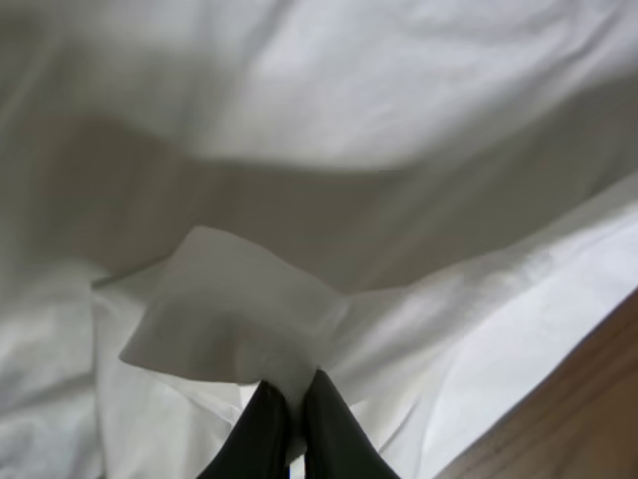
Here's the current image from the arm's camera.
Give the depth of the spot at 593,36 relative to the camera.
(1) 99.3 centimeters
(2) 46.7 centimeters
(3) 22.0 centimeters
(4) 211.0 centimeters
3
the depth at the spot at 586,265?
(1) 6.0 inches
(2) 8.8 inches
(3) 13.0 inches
2
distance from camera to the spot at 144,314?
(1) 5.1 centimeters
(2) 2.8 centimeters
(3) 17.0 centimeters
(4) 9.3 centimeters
3
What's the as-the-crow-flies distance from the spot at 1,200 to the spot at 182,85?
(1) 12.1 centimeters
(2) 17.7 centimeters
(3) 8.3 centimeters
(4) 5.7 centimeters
3
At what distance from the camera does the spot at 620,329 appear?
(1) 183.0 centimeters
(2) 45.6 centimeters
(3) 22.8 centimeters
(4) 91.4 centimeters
3
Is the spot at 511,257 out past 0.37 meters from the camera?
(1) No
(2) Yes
1
